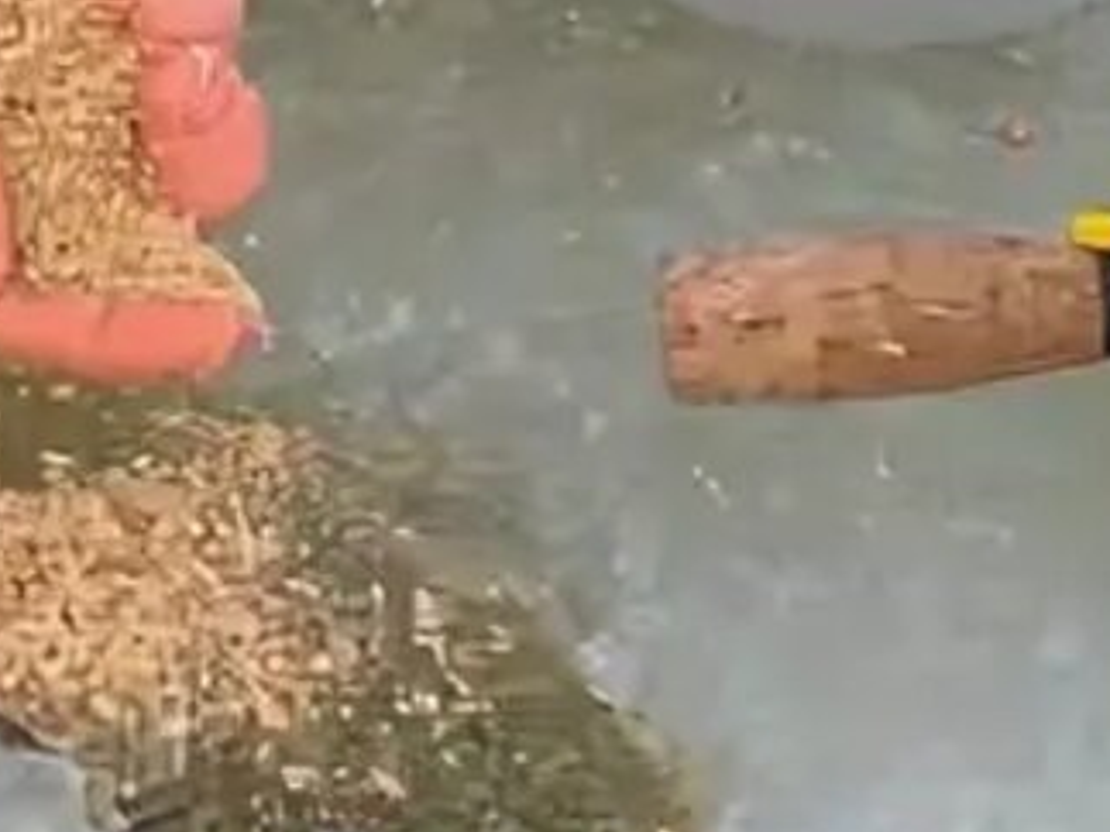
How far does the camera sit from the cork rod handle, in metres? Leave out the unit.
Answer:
1.30
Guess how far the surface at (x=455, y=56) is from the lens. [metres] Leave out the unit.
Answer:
1.47
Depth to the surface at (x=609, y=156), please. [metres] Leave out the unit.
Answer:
1.44
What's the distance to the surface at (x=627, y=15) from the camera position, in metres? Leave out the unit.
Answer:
1.47
